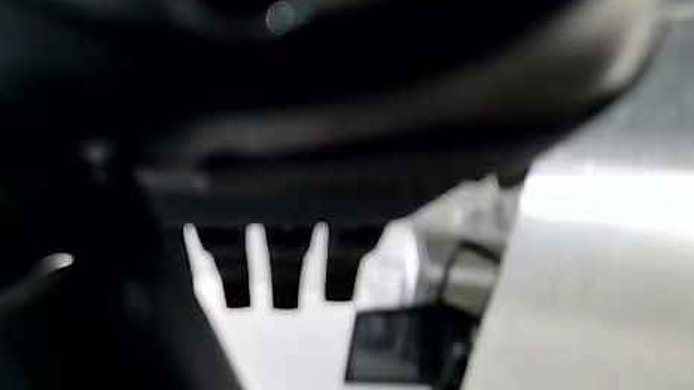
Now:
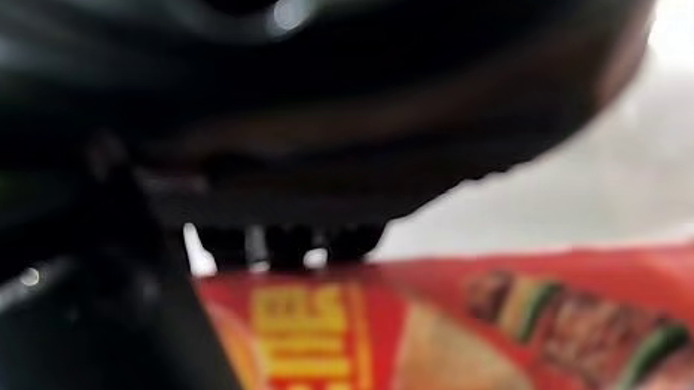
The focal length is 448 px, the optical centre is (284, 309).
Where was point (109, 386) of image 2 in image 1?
on the gripper
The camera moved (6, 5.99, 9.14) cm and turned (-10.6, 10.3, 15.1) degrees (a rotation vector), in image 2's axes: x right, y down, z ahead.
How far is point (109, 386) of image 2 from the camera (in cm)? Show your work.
Match in image 1: it moves with the camera, so can't triangulate
Depth: about 5.3 cm
